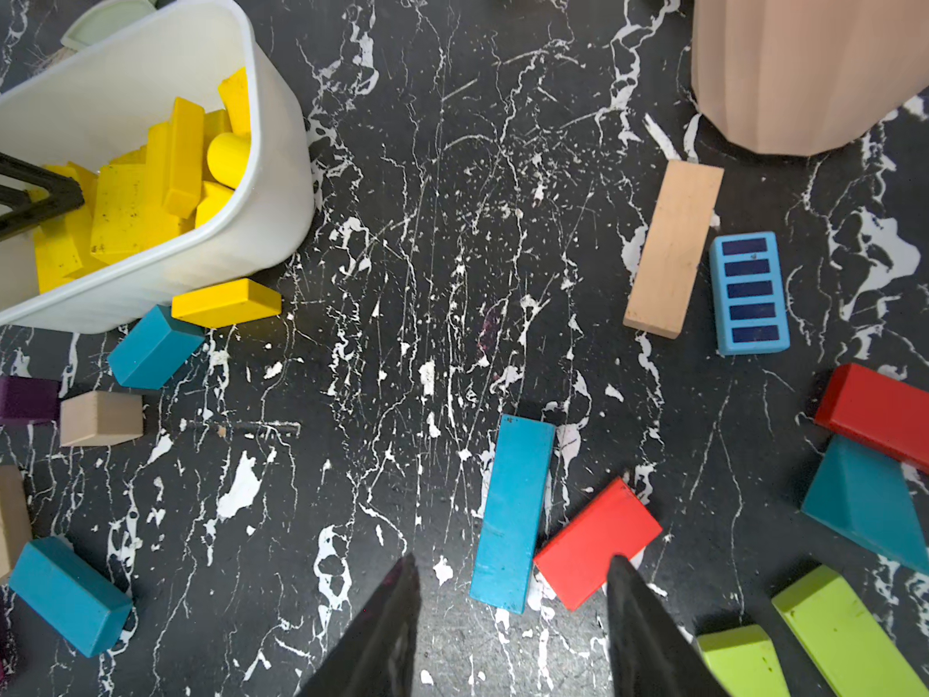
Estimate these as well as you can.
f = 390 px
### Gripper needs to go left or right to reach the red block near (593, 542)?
right

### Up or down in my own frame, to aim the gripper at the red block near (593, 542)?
down

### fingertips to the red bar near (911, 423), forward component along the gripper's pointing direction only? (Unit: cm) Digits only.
8.2

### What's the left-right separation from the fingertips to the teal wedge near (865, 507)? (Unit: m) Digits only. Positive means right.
+0.145

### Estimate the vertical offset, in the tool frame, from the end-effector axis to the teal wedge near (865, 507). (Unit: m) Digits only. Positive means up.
-0.038

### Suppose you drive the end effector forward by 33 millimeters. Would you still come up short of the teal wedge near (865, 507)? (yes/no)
yes

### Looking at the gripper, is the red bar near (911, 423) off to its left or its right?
right

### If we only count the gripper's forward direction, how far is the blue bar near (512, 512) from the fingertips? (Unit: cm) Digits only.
8.5

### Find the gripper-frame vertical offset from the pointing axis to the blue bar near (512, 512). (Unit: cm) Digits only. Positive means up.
-7.2

